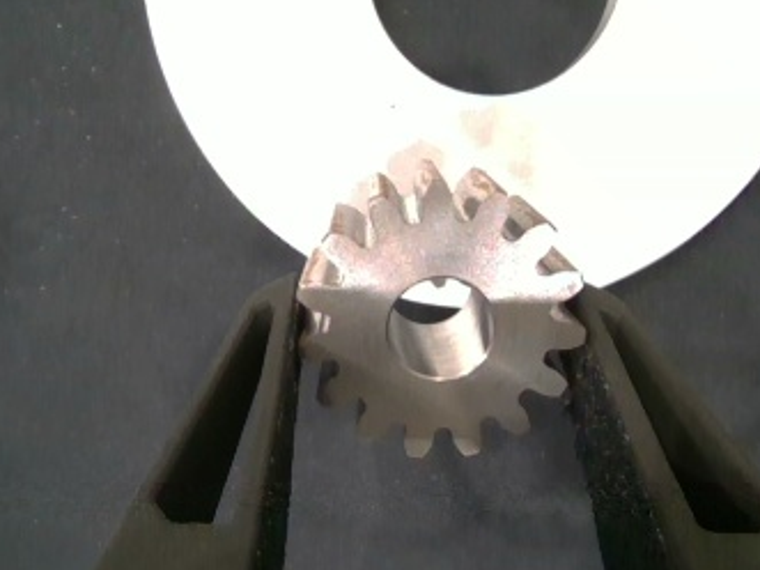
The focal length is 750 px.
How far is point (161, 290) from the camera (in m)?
0.163
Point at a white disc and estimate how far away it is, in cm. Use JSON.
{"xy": [630, 145], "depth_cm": 15.6}
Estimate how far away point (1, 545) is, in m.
0.175
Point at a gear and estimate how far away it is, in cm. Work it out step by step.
Location: (437, 364)
Endpoints: (359, 403), (530, 208)
Apparent size = sqrt((530 - 359)^2 + (403 - 208)^2) = 259 px
Physical size ≈ 3.7 cm
Depth = focal length * physical size / apparent size = 750 * 3.7 / 259 = 10.7 cm
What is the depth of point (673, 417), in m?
0.092
